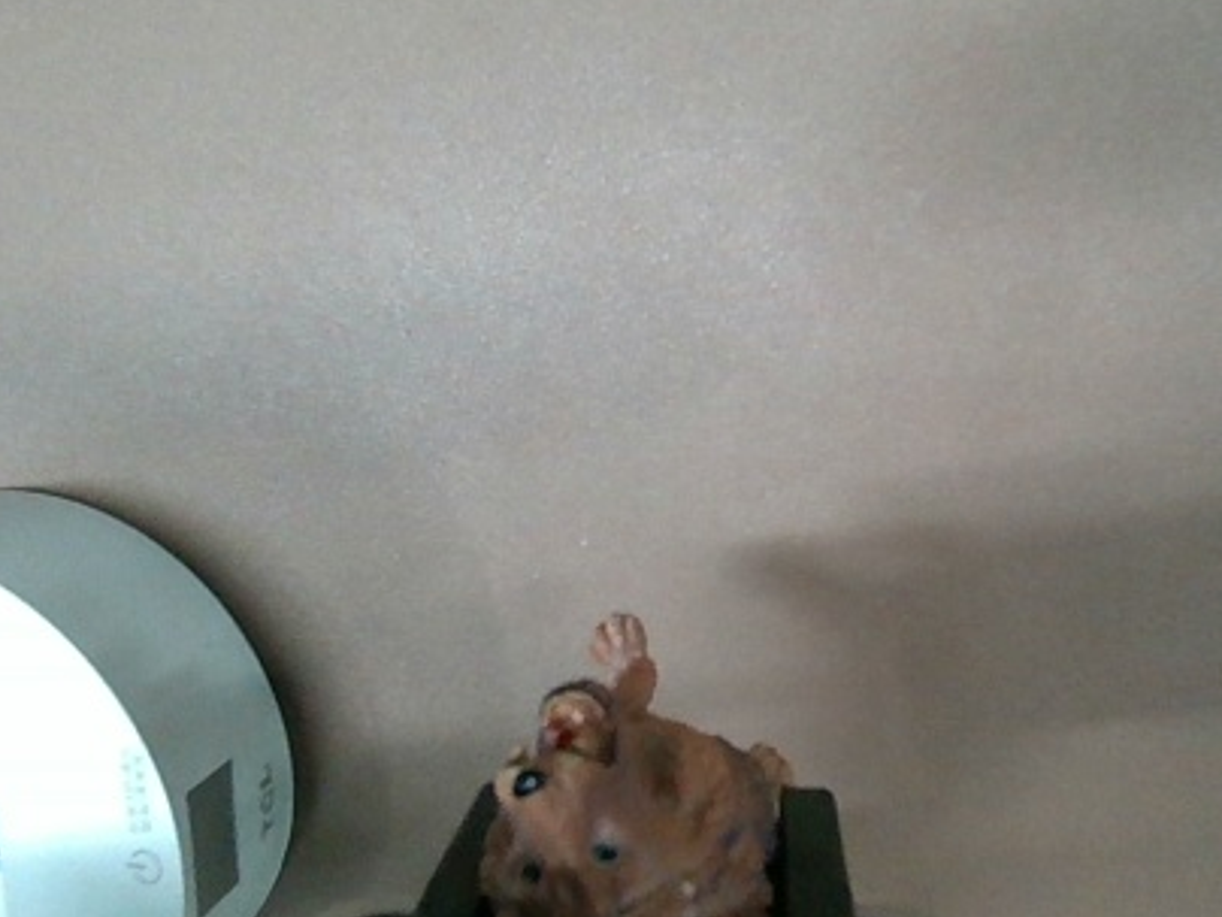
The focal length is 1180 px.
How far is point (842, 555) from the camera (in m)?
0.21
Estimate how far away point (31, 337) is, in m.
0.24
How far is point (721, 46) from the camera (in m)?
0.20
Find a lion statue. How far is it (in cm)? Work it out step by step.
Position in the image: (639, 903)
Opposite edges: (480, 880), (769, 914)
Size in the image = √((769 − 480)² + (914 − 880)²) = 291 px
Real size ≈ 3.1 cm
Distance from the camera = focal length × real size / size in the image = 1180 × 3.1 / 291 = 12.6 cm
